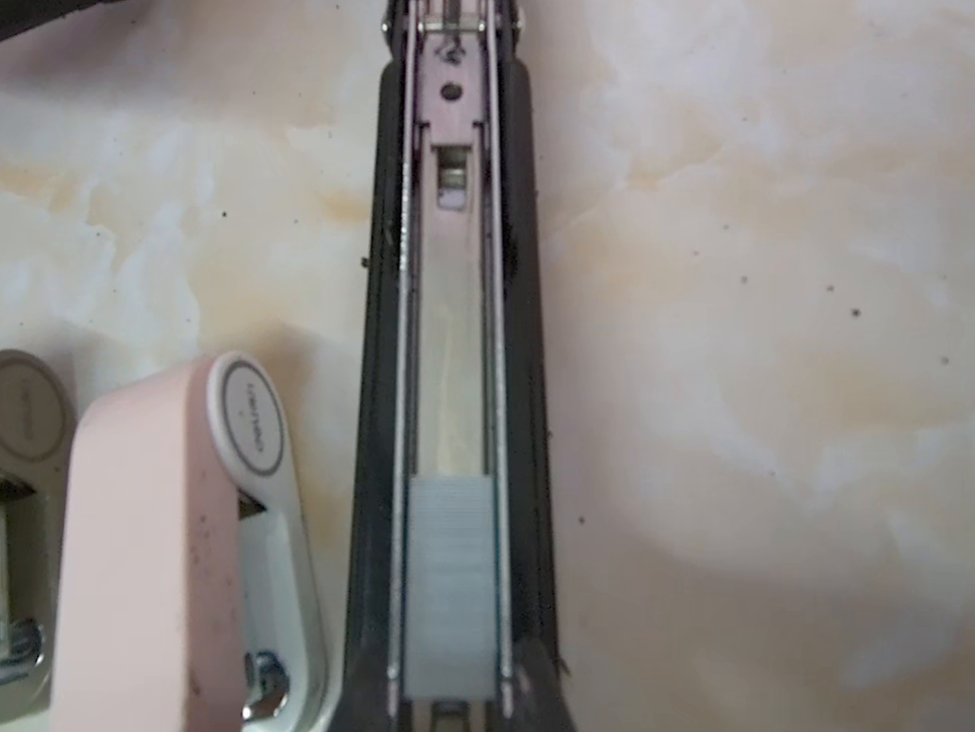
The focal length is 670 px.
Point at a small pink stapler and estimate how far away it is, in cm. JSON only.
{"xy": [191, 659], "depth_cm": 9.2}
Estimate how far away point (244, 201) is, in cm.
15.8
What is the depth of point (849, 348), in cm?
11.7
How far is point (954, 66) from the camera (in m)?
0.126
